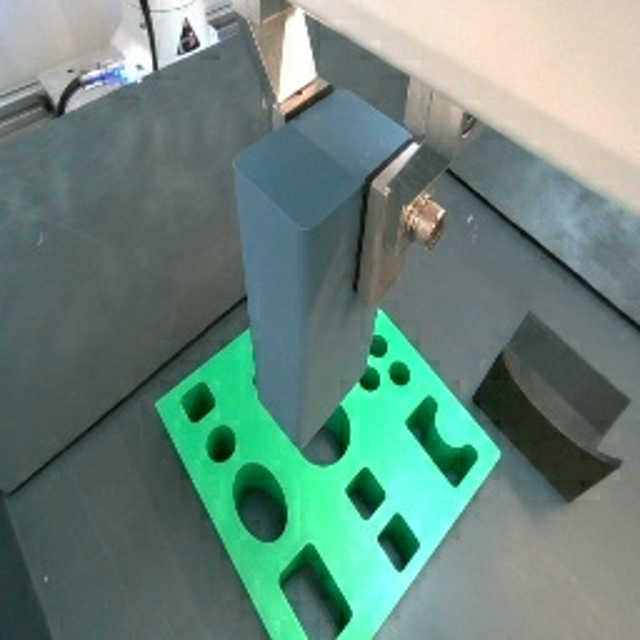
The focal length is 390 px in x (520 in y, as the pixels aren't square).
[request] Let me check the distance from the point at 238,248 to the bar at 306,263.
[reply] Estimated: 0.428 metres.
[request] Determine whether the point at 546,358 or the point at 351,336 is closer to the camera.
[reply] The point at 351,336 is nearer the lens.
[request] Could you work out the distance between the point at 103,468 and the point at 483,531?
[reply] Estimated: 0.372 metres.
